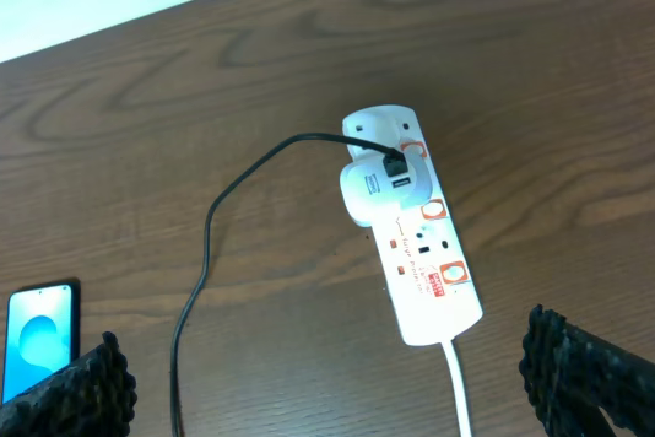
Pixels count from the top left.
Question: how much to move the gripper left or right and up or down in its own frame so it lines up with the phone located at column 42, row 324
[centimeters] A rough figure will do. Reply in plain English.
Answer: The alignment correction needed for the phone located at column 42, row 324 in gripper coordinates is 26 cm to the left and 18 cm down.

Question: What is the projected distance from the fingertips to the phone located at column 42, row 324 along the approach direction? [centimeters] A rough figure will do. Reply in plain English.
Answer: The remaining forward travel before the fingers are even with the phone located at column 42, row 324 is 23 cm.

